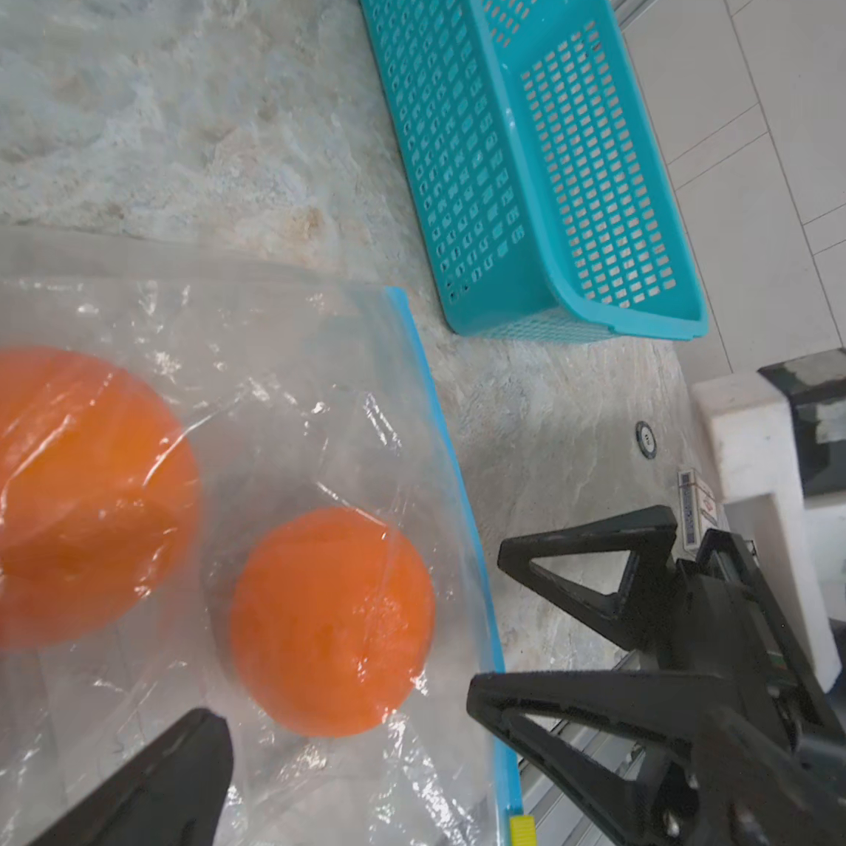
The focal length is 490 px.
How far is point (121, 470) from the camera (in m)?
0.140
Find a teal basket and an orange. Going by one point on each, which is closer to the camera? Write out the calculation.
Teal basket: pixel (529, 98), depth ≈ 50.4 cm
Orange: pixel (312, 572), depth ≈ 17.9 cm
Compare the depths: 17.9 < 50.4
Closer: orange
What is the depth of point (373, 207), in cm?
32.4
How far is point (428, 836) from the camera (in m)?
0.238
